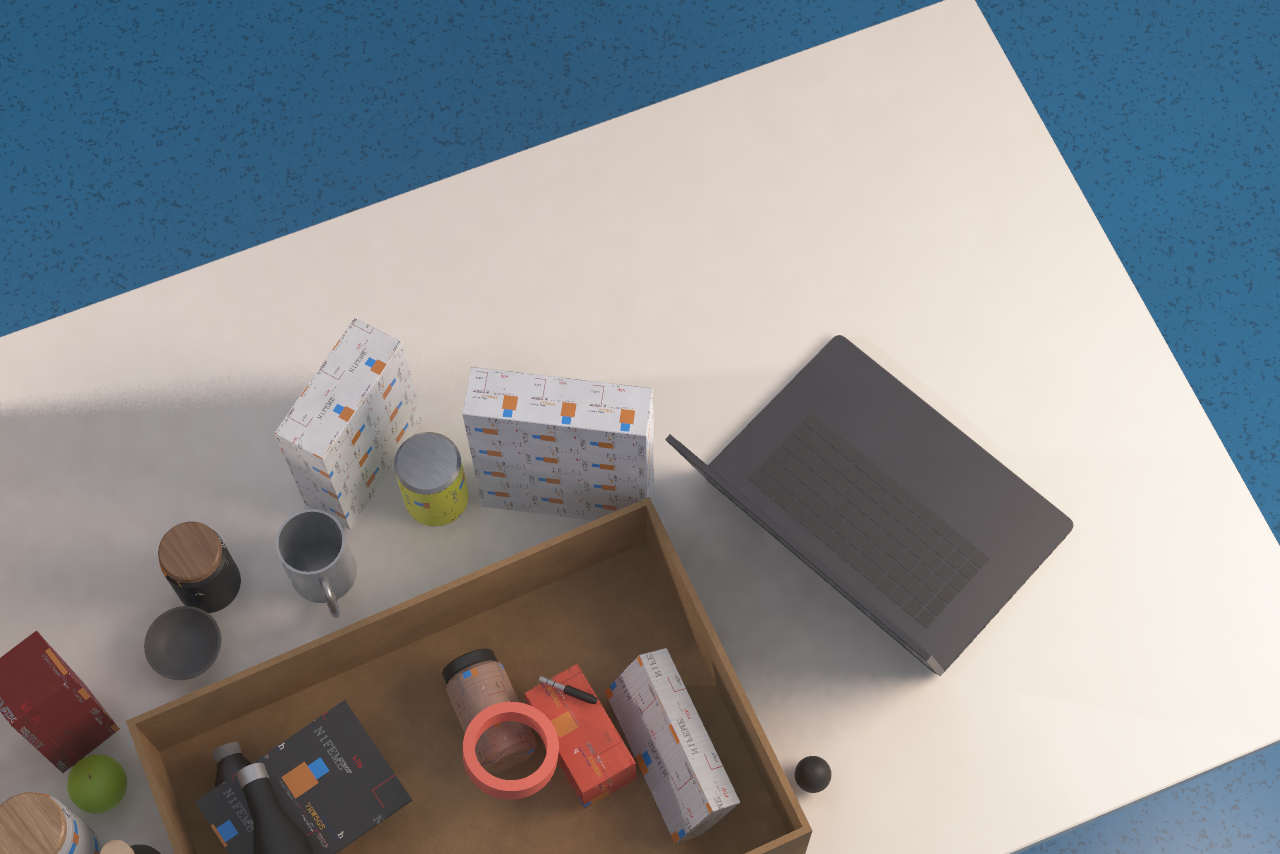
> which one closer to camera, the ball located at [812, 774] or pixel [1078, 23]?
Looking at the ball located at [812, 774] and pixel [1078, 23], the camera sits closer to the ball located at [812, 774].
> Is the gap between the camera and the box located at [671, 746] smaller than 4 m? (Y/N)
Y
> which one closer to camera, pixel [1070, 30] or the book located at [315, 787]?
Measured from the camera, the closer of pixel [1070, 30] and the book located at [315, 787] is the book located at [315, 787].
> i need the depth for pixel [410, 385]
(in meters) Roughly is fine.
The estimated depth of pixel [410, 385] from the camera is 2.4 m.
